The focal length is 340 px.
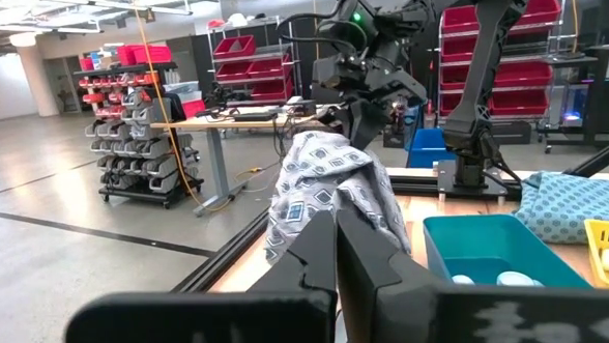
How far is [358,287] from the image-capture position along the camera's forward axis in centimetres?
7.5

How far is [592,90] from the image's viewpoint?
3.332 m

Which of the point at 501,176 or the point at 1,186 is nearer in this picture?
the point at 501,176

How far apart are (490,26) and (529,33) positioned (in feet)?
12.691

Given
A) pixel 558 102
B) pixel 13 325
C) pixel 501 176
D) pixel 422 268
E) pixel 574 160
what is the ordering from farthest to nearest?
1. pixel 558 102
2. pixel 574 160
3. pixel 13 325
4. pixel 501 176
5. pixel 422 268

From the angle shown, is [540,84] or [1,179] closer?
[540,84]

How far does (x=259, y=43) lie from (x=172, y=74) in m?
2.394

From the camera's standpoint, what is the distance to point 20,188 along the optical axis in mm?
3834

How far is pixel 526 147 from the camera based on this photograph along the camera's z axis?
3.728 meters

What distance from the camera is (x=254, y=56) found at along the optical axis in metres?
4.785

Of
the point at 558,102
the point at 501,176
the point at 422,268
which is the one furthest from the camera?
the point at 558,102

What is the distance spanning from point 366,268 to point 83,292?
2295 millimetres

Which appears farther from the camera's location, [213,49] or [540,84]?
[213,49]

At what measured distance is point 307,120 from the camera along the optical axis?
2064 millimetres

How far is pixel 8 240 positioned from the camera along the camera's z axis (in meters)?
2.580

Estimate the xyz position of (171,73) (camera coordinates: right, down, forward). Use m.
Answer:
(-1.139, -0.841, 2.830)

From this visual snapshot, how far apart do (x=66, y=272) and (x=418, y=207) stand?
231.5 centimetres

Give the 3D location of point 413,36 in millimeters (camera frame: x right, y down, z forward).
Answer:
(197, -243, 604)

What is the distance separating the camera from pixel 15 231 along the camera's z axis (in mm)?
2737

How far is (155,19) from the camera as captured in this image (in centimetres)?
538.2

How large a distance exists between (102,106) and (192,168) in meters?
0.964

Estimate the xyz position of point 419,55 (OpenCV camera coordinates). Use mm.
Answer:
(1336, -1344, 3890)

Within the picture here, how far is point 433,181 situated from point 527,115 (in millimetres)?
3735
